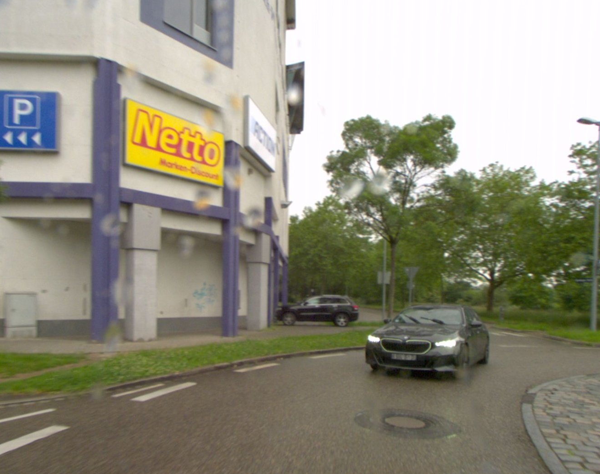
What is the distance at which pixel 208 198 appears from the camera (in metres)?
14.4

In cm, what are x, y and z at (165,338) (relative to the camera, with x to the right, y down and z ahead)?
(-470, 346, 1343)

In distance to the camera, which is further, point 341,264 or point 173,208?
point 341,264

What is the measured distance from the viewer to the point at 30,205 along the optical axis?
10701 millimetres

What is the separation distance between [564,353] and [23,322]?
1685cm

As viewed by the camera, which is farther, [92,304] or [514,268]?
[514,268]

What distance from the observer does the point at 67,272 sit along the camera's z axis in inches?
467

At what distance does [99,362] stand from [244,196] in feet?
31.5

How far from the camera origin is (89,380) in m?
6.73

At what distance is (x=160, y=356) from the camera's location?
29.0 ft

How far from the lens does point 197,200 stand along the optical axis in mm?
13981

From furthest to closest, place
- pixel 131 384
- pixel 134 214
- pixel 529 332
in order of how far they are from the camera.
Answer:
pixel 529 332, pixel 134 214, pixel 131 384

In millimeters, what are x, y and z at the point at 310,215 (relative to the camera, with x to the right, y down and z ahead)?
(725, -2572, 55502)

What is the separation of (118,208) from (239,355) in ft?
17.6

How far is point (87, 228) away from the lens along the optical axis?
12508mm

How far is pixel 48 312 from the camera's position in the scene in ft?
37.1

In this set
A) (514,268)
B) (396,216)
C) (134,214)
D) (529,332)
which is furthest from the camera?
(514,268)

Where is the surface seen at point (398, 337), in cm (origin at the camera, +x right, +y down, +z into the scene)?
(199, 215, 898)

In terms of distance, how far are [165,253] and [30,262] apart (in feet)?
15.4

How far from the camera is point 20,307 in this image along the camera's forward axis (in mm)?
10363

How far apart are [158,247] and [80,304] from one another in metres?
3.18

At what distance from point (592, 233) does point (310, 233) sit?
28.9 metres

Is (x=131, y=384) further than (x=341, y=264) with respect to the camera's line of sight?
No
